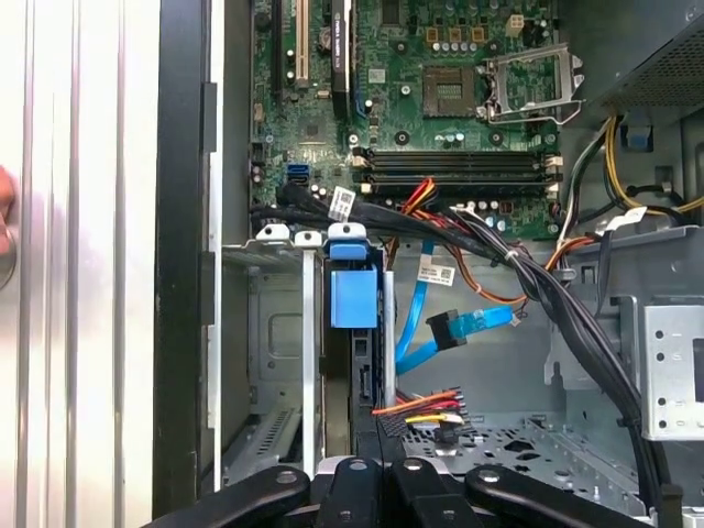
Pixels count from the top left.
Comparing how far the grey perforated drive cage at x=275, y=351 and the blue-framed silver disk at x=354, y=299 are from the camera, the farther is the grey perforated drive cage.
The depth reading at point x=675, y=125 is 35.7 cm.
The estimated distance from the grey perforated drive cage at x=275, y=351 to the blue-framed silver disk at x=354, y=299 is 17.1 cm.
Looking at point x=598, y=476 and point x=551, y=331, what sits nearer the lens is point x=598, y=476.
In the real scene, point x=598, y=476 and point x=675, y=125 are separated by 29.2 cm, point to point.
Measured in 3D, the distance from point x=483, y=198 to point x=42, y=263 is 36.5 cm.
